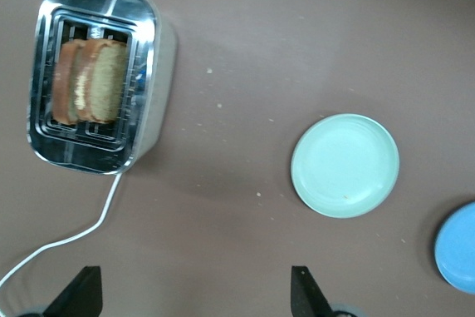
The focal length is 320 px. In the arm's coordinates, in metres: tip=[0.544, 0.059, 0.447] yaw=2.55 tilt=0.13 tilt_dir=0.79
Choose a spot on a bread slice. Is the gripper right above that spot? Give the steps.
Bread slice: at (103, 56)
Going straight down, the gripper lands at: (218, 131)
Offset right in the image ≈ -0.132 m
Offset up in the image ≈ 0.127 m
Image right, in the arm's axes = (cos(yaw), sin(yaw)) = (cos(2.55), sin(2.55)) = (-0.830, 0.558)
Image up, in the arm's axes = (-sin(yaw), cos(yaw)) = (-0.558, -0.830)
Move = offset right × image right + offset up × image up = -0.132 × (-0.830, 0.558) + 0.127 × (-0.558, -0.830) = (0.039, -0.179) m
New position = tip + move = (0.544, 0.059) + (0.039, -0.179) = (0.583, -0.120) m
Length of the move = √(0.039² + (-0.179)²) = 0.183 m
Lined up (within 0.02 m)? 0.183 ≥ 0.02, so no
